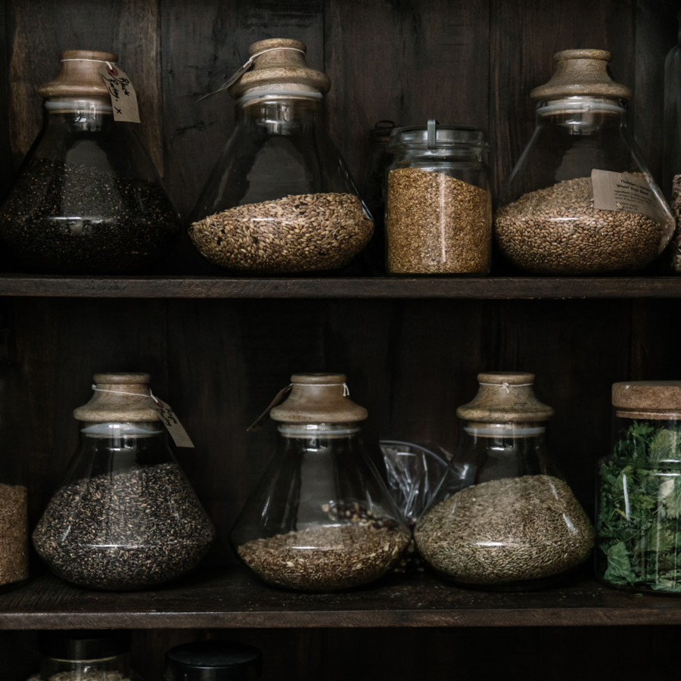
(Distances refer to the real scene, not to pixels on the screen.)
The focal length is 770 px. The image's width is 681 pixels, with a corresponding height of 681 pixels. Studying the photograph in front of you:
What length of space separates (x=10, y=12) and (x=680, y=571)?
120 cm

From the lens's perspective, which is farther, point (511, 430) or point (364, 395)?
point (364, 395)

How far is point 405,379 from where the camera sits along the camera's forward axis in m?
1.19

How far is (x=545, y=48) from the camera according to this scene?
1.17 meters

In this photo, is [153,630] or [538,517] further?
[153,630]

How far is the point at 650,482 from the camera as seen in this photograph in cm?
96

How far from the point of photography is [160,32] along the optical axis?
1.14m

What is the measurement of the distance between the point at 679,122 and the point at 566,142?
19cm

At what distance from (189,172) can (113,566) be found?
574mm

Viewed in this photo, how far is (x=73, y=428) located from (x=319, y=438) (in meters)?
0.41

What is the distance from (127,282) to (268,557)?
38 cm

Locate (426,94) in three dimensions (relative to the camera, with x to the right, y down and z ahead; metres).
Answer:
(0.13, -0.37, 1.16)

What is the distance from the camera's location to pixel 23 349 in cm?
116

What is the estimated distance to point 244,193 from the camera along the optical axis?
37.6 inches

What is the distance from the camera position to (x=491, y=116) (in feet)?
3.83

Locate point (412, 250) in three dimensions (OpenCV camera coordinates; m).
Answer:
(0.09, -0.11, 0.97)

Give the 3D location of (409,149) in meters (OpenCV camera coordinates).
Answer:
(0.09, -0.24, 0.99)

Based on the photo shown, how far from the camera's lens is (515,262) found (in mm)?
1008

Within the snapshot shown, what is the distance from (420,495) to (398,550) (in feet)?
0.58

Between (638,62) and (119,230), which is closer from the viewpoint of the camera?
(119,230)

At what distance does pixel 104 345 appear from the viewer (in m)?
1.17
